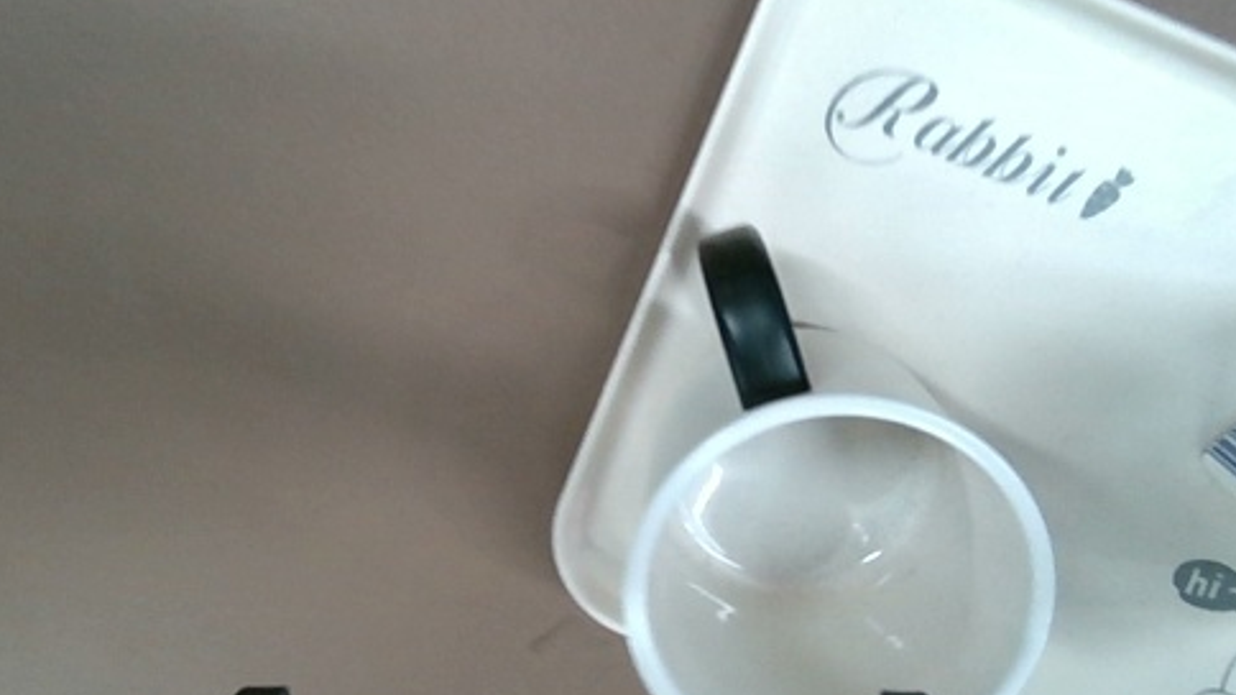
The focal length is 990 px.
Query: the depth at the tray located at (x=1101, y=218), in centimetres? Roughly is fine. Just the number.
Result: 28
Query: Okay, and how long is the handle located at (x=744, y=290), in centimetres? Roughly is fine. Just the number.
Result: 4
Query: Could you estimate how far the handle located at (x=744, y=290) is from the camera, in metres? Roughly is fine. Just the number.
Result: 0.22
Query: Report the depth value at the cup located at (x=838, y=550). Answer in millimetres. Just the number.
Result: 308
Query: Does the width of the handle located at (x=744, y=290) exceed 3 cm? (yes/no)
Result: No.
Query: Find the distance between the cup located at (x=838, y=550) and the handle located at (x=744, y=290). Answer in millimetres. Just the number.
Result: 122
